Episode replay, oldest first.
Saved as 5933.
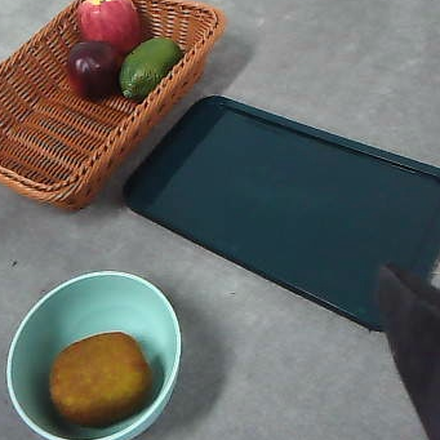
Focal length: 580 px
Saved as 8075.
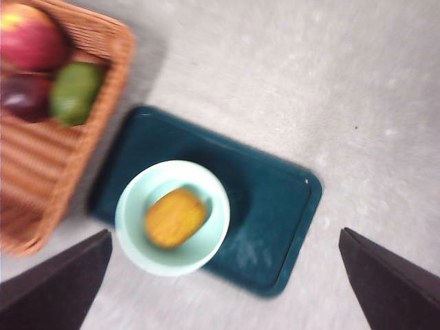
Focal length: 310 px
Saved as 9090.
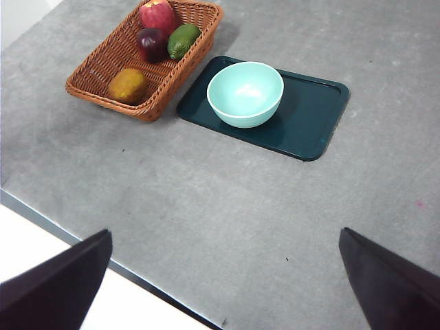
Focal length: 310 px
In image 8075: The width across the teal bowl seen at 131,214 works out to 129 millimetres.
